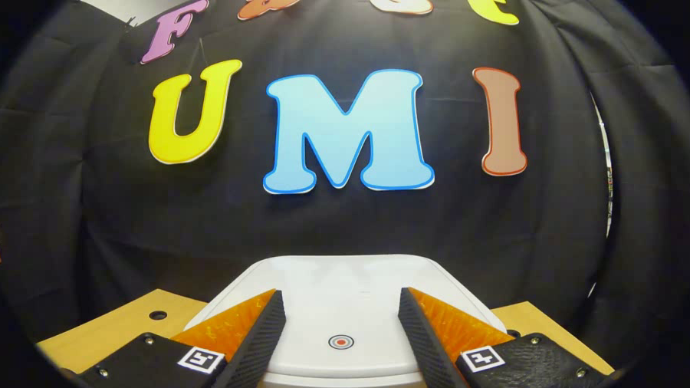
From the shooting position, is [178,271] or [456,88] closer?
[456,88]

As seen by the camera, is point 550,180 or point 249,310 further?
point 550,180

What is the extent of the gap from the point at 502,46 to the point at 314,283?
2.387 feet

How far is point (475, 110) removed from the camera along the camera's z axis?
0.446m

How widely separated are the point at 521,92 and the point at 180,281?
107.2cm

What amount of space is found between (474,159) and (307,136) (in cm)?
34.3

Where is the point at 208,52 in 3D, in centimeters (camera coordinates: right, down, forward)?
(-37.2, -44.1, 48.5)

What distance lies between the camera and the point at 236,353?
7.4cm

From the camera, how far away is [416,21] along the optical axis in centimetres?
44.5

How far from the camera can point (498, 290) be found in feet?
1.641

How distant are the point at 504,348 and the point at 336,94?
19.50 inches

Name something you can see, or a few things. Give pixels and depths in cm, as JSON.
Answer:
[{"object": "bin", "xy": [340, 343], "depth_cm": 12.3}, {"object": "black cloth wall", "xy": [340, 221], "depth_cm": 47.2}]

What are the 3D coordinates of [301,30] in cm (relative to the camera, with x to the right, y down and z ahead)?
(-10.4, -45.3, 46.6)

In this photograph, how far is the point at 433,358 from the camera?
7.9 centimetres

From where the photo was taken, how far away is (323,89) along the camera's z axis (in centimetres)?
45.3

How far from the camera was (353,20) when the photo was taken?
456 millimetres

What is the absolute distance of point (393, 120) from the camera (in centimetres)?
44.2
